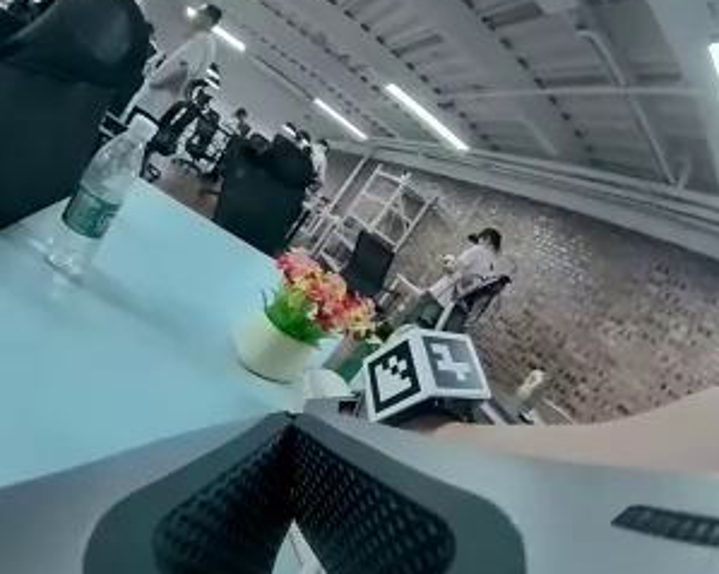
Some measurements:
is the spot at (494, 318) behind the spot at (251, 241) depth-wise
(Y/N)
Y
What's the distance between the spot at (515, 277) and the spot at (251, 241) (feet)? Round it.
Around 10 ft
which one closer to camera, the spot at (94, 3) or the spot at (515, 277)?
The spot at (94, 3)
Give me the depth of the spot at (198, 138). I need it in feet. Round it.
Around 15 ft
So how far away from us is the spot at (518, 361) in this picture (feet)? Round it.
Around 11 ft
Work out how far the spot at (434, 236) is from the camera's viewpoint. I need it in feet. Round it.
Around 16 ft
